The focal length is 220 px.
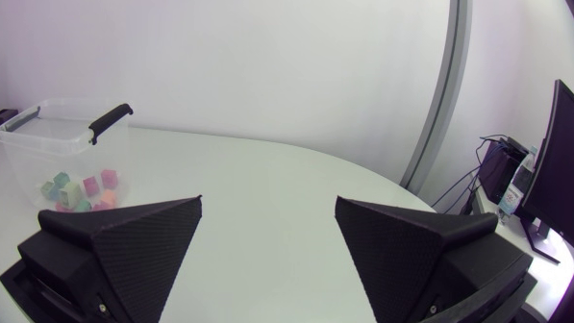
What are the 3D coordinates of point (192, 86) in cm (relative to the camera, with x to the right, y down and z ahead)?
(-27.6, -22.0, 57.3)

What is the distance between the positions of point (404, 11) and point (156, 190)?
0.879m

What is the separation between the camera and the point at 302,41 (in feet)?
1.822

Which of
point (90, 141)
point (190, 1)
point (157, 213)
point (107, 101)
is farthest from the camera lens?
point (190, 1)

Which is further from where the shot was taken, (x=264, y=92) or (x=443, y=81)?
(x=264, y=92)

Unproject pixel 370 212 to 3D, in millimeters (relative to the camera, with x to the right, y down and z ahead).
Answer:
(31, 19, 76)

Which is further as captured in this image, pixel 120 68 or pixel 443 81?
pixel 120 68

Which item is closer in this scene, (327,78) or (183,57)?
(183,57)

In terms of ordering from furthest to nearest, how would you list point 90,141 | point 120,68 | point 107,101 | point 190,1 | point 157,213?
point 120,68
point 190,1
point 107,101
point 90,141
point 157,213

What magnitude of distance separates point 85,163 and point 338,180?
53.9 cm

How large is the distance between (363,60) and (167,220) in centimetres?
69.7

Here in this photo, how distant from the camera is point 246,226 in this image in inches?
14.37

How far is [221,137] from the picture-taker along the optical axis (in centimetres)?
64.6

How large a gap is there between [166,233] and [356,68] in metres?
0.686

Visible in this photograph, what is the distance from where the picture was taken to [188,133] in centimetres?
64.5

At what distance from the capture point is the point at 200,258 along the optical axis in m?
0.285

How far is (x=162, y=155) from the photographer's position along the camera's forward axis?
493mm

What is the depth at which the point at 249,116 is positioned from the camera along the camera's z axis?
651 millimetres

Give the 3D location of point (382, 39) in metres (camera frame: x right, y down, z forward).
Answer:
(0.314, -0.381, 0.576)

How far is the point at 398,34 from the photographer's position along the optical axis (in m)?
0.569

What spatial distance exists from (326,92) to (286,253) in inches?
19.43

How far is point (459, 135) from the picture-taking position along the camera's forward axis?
32.36 inches

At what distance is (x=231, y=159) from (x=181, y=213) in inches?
19.08
